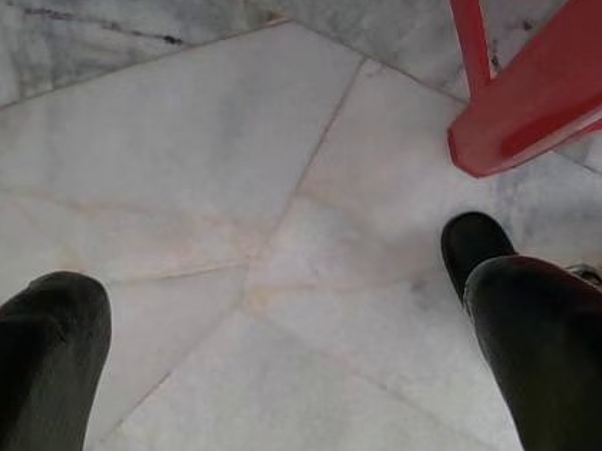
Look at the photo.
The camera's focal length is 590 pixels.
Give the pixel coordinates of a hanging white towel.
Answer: Hanging white towel not found.
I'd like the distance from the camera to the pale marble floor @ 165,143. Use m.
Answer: 0.658 m.
